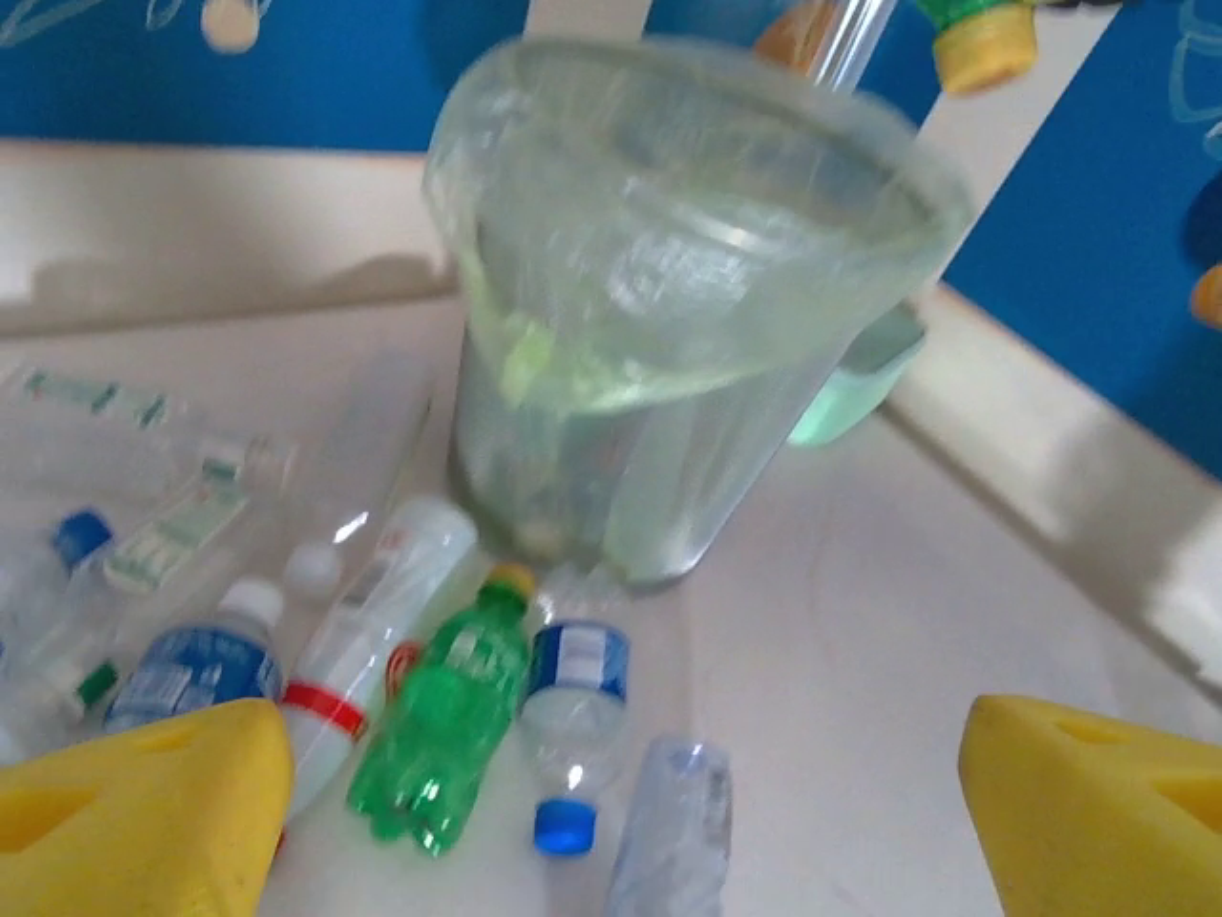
<question>How far away from the viewer does the blue cap at (x=562, y=820) sit? Use mm.</question>
<answer>361</answer>
<question>How far away from the viewer does the white bottle at (x=346, y=482) sit? Use mm.</question>
<answer>471</answer>
<question>Tell me how far it is between the blue cap at (x=562, y=820) and the white bottle at (x=346, y=482). Use mm.</question>
<answer>241</answer>
